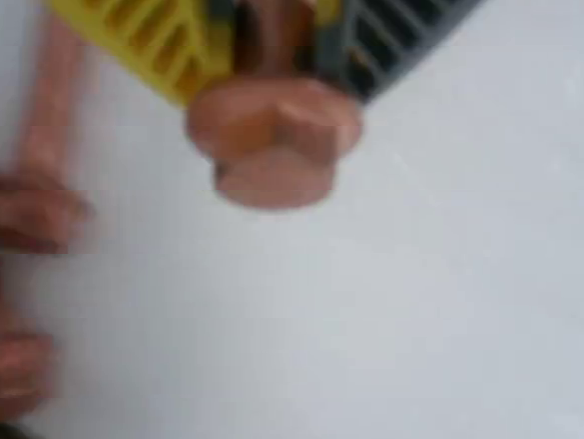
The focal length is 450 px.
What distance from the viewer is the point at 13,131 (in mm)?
162

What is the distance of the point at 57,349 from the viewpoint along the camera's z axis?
0.179 meters

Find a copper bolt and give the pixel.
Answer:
(274, 141)

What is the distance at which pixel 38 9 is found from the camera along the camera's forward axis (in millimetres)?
156

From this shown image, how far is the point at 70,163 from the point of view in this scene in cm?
16.7

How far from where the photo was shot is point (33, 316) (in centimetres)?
17.6

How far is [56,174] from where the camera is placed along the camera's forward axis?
0.543 ft
